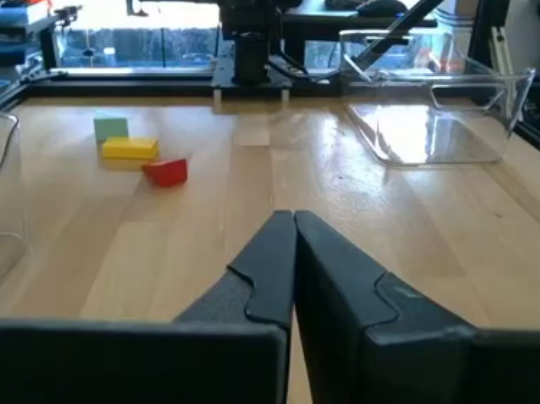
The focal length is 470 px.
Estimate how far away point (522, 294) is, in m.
0.352
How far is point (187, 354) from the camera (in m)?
0.035
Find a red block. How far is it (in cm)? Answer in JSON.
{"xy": [164, 171], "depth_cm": 49.4}
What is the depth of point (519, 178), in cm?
51.7
